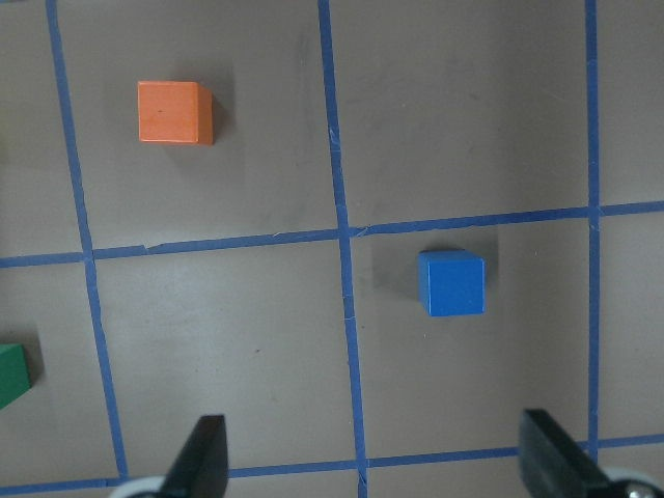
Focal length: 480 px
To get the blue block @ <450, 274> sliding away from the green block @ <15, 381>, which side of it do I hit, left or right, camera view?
Left.
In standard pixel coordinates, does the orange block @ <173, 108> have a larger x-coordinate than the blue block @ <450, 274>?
No.
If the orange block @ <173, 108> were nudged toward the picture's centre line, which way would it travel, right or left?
Right.
